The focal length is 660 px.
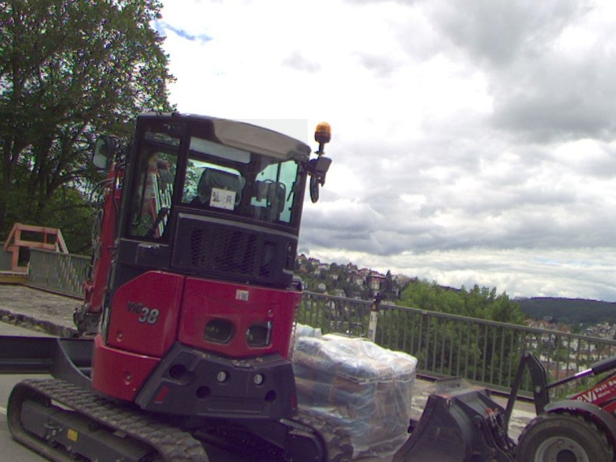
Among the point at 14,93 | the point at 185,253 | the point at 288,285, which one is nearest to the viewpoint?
the point at 185,253

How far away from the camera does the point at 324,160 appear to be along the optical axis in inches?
191

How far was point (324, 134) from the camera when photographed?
16.3ft

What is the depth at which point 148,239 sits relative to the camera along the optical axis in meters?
4.63

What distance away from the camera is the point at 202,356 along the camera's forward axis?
14.2ft

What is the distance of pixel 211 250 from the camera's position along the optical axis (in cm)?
445

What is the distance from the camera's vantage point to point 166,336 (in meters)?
4.43

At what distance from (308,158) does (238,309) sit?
1183 mm

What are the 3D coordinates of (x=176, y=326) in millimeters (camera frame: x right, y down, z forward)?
(-873, 613, 4422)

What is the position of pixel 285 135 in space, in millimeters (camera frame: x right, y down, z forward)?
(-151, -631, 4633)

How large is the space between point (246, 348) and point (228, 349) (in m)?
0.13

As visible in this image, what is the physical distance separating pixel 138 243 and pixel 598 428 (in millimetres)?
3705

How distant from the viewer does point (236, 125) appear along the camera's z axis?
177 inches

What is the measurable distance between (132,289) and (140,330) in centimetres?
28

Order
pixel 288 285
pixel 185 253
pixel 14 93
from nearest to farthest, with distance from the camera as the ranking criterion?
pixel 185 253 < pixel 288 285 < pixel 14 93

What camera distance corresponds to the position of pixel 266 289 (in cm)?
460

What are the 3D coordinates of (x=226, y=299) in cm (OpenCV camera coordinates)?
(-55, 45, 449)

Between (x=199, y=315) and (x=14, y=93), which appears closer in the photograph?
(x=199, y=315)

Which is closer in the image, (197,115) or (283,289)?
(197,115)

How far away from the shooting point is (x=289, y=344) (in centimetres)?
485

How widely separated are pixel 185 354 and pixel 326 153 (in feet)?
5.87

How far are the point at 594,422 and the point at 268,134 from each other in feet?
10.8
